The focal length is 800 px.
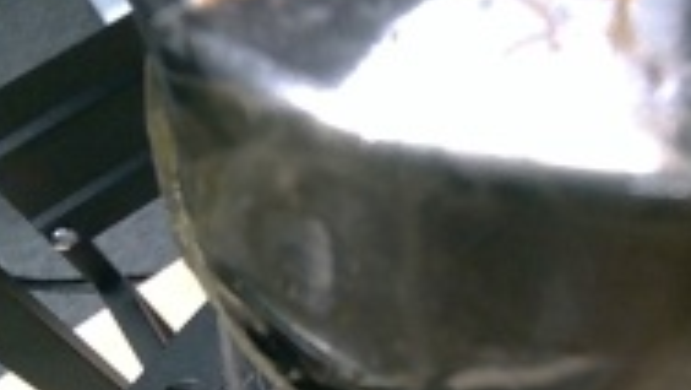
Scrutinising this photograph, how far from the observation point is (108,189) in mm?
288

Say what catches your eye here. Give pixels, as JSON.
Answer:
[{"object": "clear glass jar", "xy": [670, 200]}]

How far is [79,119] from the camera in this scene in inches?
10.69

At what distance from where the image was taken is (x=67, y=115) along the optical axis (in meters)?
0.27

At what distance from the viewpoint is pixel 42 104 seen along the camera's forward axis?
0.875ft
